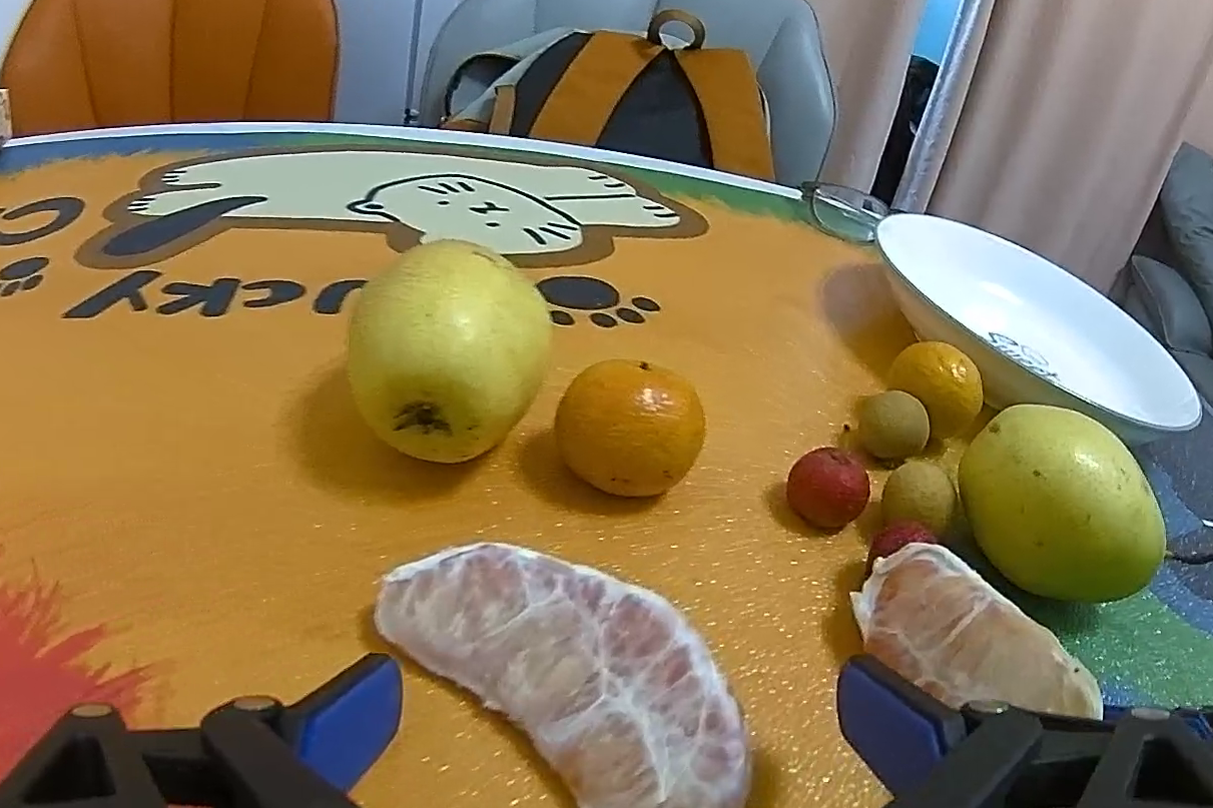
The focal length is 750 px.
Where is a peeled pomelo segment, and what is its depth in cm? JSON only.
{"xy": [614, 688], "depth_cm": 15.6}
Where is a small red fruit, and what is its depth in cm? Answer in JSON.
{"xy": [825, 490], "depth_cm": 22.5}
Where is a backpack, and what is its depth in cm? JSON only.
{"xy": [647, 96], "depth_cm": 69.7}
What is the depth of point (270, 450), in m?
0.21
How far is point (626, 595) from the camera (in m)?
0.17
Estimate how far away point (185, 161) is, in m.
0.38
